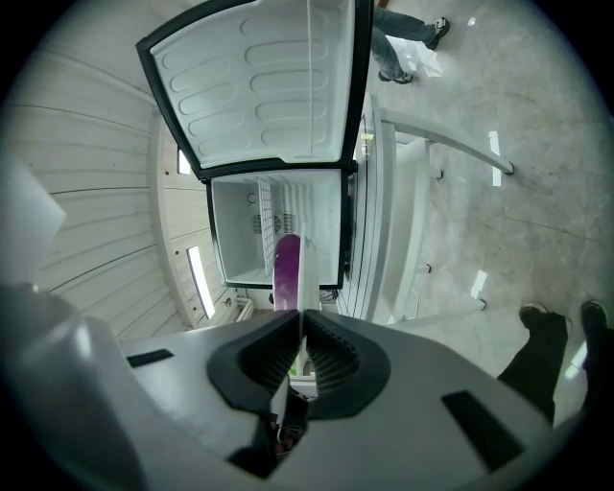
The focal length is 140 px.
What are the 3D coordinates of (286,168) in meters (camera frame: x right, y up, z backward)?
(-0.057, 0.211, -0.386)

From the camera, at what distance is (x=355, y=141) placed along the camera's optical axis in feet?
0.98

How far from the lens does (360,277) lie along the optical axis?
428 mm

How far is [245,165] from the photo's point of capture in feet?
1.17

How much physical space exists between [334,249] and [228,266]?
0.41 m

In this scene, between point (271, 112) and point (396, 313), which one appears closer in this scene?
point (271, 112)

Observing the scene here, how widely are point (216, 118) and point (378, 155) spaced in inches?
15.53

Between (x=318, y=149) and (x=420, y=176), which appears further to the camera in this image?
(x=420, y=176)

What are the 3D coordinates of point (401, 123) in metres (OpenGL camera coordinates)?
(0.244, 0.306, -0.270)

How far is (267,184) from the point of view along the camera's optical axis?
21.59 inches

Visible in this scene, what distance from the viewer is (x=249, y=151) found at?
0.33 m

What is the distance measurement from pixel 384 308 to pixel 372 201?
54.5cm

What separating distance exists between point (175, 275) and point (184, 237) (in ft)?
2.33

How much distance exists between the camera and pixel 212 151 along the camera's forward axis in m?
0.32

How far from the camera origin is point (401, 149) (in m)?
0.46

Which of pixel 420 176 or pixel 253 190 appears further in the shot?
pixel 253 190

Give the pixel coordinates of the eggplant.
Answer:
(286, 267)

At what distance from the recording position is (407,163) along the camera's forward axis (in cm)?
43.6
